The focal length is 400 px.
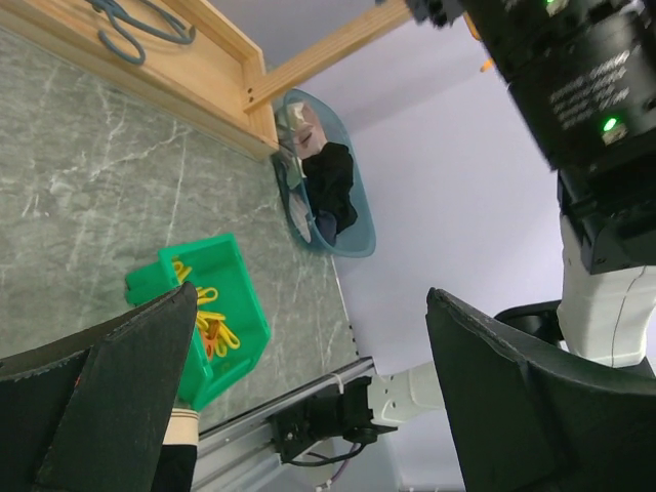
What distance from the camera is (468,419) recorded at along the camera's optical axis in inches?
4.17

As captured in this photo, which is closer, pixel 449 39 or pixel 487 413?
pixel 487 413

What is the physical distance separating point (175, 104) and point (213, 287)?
26.9 cm

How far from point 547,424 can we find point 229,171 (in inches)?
26.03

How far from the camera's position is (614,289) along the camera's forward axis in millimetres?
267

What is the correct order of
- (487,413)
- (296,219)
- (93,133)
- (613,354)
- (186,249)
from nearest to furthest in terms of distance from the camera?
(487,413)
(613,354)
(186,249)
(93,133)
(296,219)

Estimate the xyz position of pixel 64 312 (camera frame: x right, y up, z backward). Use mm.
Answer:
(-253, -61, -382)

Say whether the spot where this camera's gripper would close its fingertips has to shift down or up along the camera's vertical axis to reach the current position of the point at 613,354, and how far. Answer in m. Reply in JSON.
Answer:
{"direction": "down", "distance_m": 0.072}

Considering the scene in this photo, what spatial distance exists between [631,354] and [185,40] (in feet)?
2.371

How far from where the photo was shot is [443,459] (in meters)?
0.834

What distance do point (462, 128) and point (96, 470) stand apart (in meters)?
0.888

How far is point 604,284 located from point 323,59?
576 mm

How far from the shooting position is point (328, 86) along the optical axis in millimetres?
1013

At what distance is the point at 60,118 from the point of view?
0.440m

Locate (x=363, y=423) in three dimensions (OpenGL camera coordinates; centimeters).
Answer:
(5.1, -24.1, -55.0)

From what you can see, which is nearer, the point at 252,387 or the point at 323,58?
the point at 252,387

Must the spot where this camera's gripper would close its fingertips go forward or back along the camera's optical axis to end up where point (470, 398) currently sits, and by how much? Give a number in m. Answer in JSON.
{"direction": "back", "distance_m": 0.045}

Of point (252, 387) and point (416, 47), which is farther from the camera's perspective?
point (416, 47)

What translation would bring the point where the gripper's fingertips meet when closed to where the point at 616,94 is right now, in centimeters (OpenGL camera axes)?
(12.2, 7.9, -0.9)

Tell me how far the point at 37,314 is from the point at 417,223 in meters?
0.711

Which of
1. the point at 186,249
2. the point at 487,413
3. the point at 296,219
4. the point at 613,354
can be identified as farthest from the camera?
the point at 296,219

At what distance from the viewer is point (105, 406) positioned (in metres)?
0.090

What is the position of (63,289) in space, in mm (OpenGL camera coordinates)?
(-258, -40, -388)

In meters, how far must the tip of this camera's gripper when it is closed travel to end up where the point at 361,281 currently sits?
0.803

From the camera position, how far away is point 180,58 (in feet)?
2.118

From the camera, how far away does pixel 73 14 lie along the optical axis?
491mm

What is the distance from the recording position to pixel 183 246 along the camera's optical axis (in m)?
0.430
